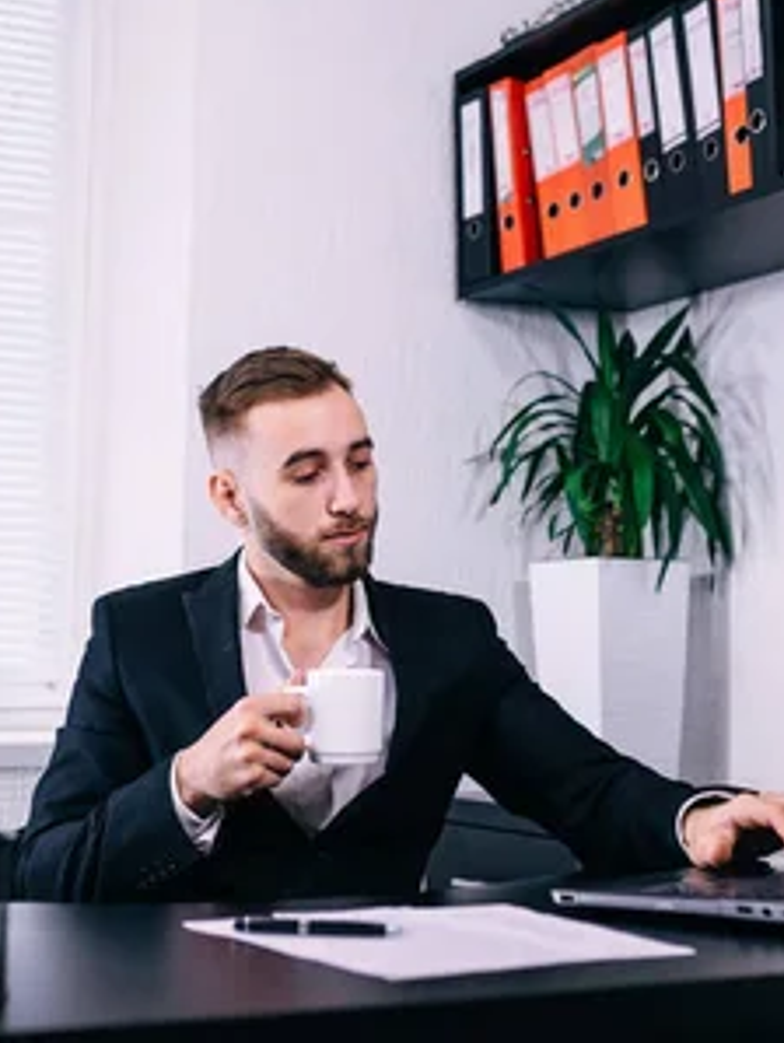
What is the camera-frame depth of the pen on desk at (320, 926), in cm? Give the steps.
Edge pixels: (232, 923), (389, 929)
True span across the view: about 10.8 cm
Span in the image = sqrt((389 - 232)^2 + (929 - 923)^2) = 157 px
Focal length: about 1890 px
Depth = focal length * true span / span in the image = 1890 * 10.8 / 157 = 130.0 cm
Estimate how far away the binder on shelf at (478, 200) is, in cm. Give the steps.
Edge pixels: (472, 93), (478, 282)
True span across the view: about 30.9 cm
Span in the image = sqrt((478 - 472)^2 + (282 - 93)^2) = 189 px
Depth = focal length * true span / span in the image = 1890 * 30.9 / 189 = 309.0 cm
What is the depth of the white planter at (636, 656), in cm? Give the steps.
Edge pixels: (675, 563), (675, 779)
True span across the view: about 30.8 cm
Span in the image = 779 - 563 = 216 px
Depth = focal length * true span / span in the image = 1890 * 30.8 / 216 = 269.5 cm
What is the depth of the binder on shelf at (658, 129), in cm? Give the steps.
Edge pixels: (654, 20), (675, 219)
True span across the view: about 28.1 cm
Span in the image = sqrt((675 - 654)^2 + (219 - 20)^2) = 200 px
Depth = focal length * true span / span in the image = 1890 * 28.1 / 200 = 265.5 cm
